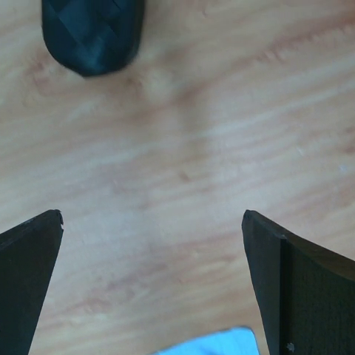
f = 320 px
Q1. Quick one: lateral offset from the jaws to the black case at (91, 29)? Reply in plain English.
A1. Should be 36 mm to the left.

Q2. What's the along-axis gap between the gripper tips and the black case at (91, 29)? Reply in plain English.
A2. About 99 mm along the axis.

